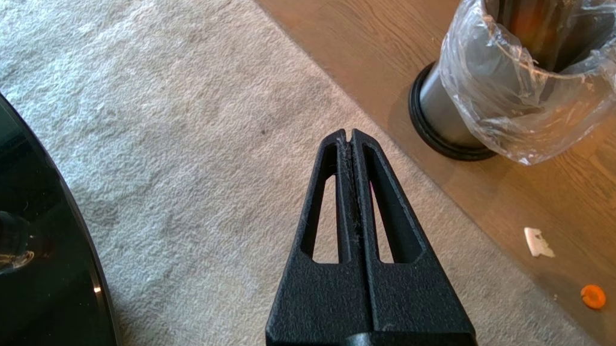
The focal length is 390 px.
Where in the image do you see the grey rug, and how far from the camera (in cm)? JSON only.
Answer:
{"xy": [183, 92], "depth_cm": 81.9}

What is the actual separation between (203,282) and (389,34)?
0.66 meters

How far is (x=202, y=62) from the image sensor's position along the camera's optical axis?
0.84 m

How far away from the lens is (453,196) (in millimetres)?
768

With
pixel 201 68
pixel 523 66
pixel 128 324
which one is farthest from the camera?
pixel 201 68

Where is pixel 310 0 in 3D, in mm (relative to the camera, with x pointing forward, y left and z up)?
(907, -4, 403)

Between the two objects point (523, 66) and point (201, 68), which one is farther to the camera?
point (201, 68)

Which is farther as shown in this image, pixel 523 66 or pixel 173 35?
pixel 173 35

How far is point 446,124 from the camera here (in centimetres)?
74.2

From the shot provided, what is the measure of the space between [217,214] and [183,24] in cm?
44.5

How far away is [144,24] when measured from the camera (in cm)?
86.7

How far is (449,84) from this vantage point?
61.0cm

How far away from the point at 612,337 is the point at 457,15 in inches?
25.06

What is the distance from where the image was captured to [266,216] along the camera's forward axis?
745 mm

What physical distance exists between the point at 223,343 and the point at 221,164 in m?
0.33

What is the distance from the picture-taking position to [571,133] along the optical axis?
20.13 inches

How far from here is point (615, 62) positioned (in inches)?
19.09

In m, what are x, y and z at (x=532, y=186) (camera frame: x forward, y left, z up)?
(0.778, -0.452, -0.027)
